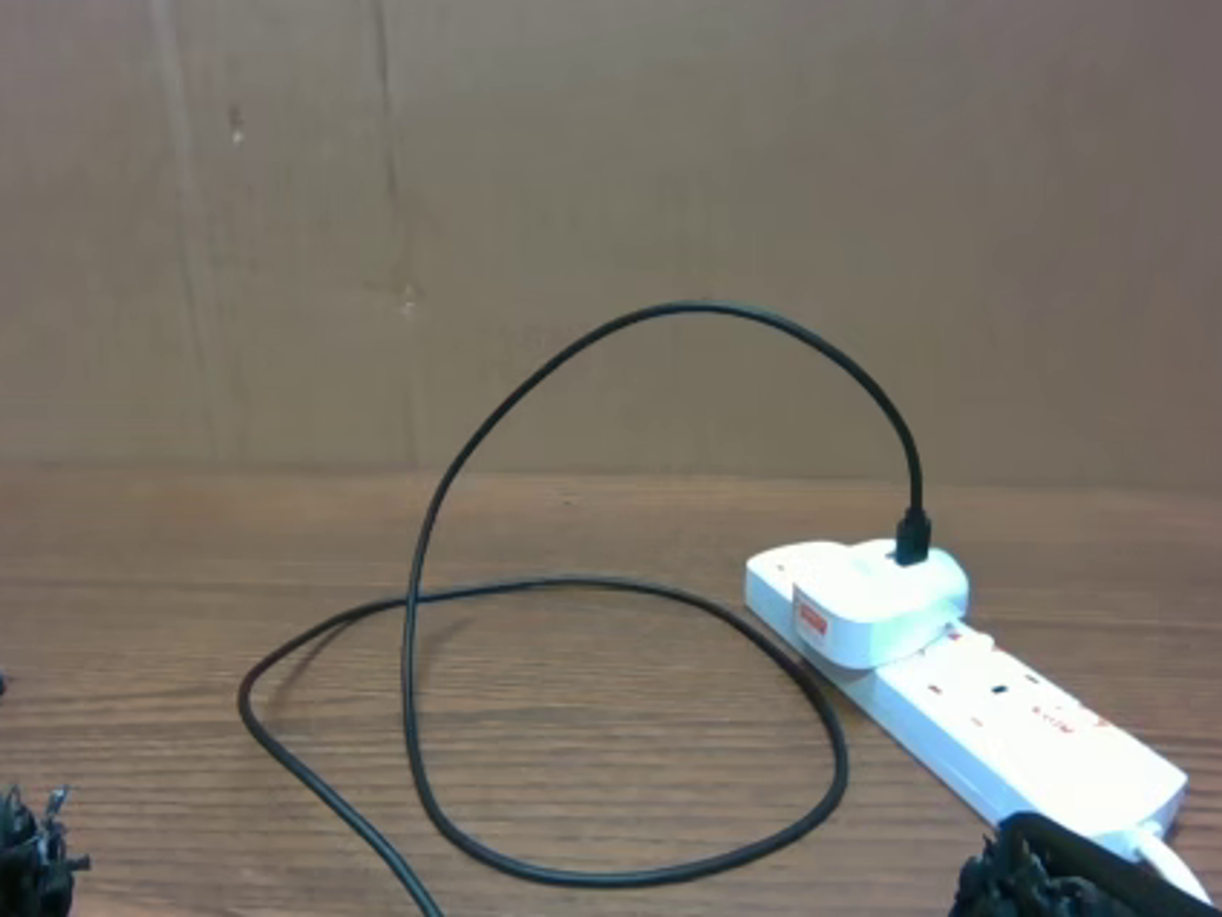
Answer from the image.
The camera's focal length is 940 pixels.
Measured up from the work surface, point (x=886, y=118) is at 218 mm.
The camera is 256 mm above the work surface.
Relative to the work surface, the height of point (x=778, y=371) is 71 mm.
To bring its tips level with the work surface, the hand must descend 183 mm.
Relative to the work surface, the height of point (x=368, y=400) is 49 mm.
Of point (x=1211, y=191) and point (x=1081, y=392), point (x=1211, y=191) is higher.
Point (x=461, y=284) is 126 mm above the work surface.
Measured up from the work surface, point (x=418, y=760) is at 0 mm.
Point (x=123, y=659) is 0 mm above the work surface.
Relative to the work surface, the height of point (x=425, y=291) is 122 mm.
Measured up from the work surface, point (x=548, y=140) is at 211 mm.
